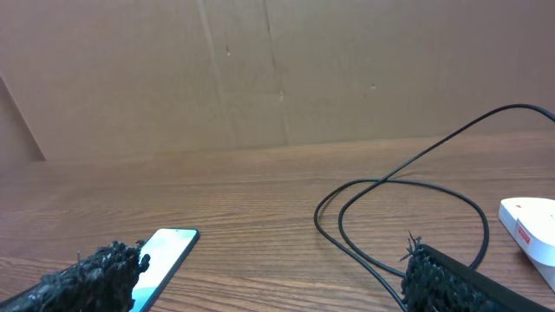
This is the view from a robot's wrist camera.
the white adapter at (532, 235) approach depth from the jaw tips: 12.8 cm
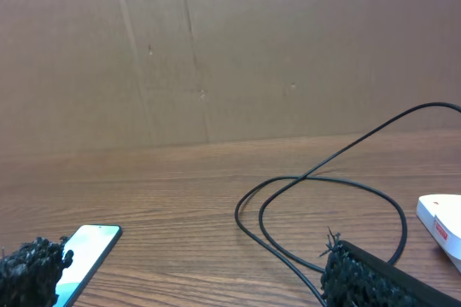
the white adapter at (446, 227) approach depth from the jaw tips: 13.4 cm
